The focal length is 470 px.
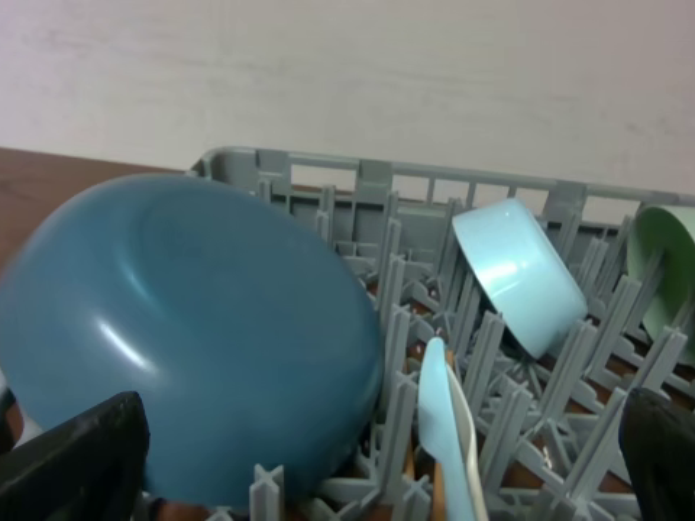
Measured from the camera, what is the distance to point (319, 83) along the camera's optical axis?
55.8 cm

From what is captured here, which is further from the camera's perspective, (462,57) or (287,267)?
(462,57)

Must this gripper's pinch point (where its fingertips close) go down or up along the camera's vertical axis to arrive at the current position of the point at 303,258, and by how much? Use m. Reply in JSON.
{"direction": "up", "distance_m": 0.036}

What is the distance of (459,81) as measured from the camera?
1.774 feet

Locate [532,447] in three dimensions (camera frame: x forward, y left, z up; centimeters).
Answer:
(26.6, -10.8, -10.9)

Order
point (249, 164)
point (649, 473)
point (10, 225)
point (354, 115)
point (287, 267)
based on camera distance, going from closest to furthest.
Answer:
point (649, 473)
point (287, 267)
point (249, 164)
point (10, 225)
point (354, 115)

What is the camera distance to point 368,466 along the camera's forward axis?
0.855 ft

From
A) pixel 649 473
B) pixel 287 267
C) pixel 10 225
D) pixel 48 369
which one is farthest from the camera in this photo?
pixel 10 225

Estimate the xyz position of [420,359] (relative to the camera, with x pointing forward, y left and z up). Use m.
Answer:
(0.343, -0.054, -0.073)

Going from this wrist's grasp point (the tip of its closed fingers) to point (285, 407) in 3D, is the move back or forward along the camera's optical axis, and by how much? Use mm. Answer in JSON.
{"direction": "forward", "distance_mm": 105}

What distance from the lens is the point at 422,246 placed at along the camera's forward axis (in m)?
0.465

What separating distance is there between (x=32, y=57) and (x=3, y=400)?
556mm

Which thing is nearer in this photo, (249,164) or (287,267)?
(287,267)

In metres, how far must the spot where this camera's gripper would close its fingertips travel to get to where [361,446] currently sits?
0.198

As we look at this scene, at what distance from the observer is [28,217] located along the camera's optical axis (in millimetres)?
496

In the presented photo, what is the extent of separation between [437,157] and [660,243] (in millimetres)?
297

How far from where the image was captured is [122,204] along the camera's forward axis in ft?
0.744

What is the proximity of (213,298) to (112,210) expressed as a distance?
6.3 cm

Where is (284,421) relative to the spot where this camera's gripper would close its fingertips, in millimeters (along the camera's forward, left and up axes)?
(103, 33, -33)

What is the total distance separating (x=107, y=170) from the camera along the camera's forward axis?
612 mm

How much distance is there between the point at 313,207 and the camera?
0.453 m

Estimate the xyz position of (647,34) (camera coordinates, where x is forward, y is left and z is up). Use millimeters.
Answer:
(496, -336, 254)

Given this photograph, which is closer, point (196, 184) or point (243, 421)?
point (243, 421)

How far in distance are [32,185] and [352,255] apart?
1.258 feet

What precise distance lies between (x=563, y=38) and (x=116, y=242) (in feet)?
1.693

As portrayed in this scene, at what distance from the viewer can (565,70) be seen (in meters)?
0.523

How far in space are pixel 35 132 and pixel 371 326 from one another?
0.588 meters
